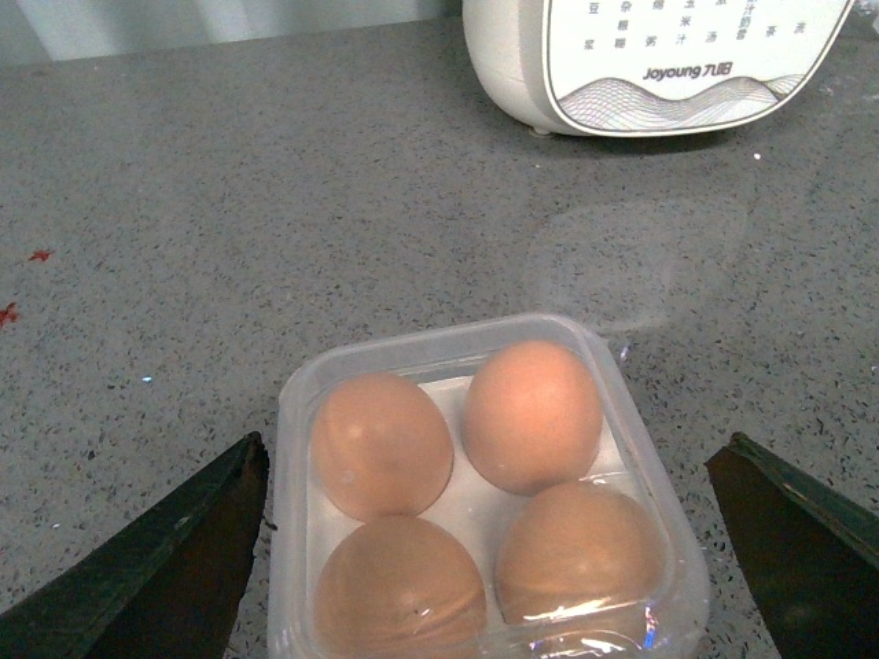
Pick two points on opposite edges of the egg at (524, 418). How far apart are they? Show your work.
Physical size ≈ 3.9 cm
Opposite edges: (463, 418), (602, 418)
Size in pixels = 602 - 463 = 139 px
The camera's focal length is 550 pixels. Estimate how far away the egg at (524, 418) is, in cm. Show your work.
Distance from the camera = focal length · physical size / size in pixels = 550 · 3.9 / 139 = 15.4 cm
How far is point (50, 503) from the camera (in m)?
0.20
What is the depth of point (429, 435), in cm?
14.9
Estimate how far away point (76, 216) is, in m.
0.33
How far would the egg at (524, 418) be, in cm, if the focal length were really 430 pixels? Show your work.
Distance from the camera = focal length · physical size / size in pixels = 430 · 3.9 / 139 = 12.1 cm
